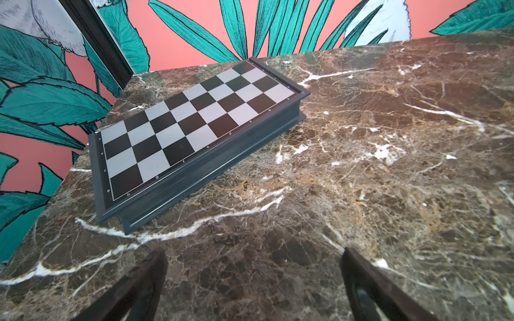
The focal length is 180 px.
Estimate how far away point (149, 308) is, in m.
0.082
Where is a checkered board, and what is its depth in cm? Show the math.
Location: (150, 143)
Opposite edges: (106, 168), (272, 76)
Apparent size = √((272 − 106)² + (168 − 76)²) = 190 px
Actual size ≈ 22.9 cm
Distance = focal length × actual size / apparent size = 180 × 22.9 / 190 = 21.7 cm
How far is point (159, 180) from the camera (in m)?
0.175
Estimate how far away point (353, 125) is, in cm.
23.9
